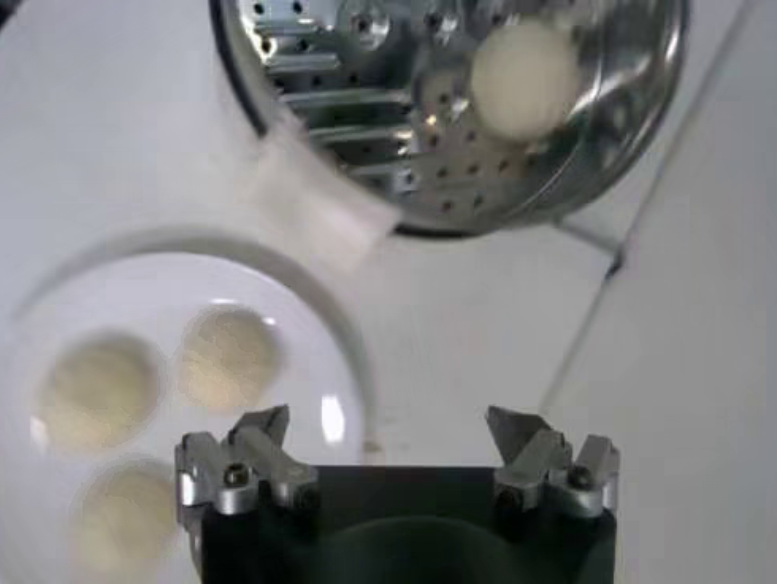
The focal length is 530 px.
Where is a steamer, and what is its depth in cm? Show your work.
Position in the image: (614, 110)
Edges: (249, 119), (663, 119)
Apparent size = 663 - 249 = 414 px
Real size ~ 25.1 cm
Distance from the camera = focal length * real size / apparent size = 530 * 25.1 / 414 = 32.1 cm
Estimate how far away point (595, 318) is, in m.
0.573
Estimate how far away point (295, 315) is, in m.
0.454
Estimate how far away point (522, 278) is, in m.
0.548
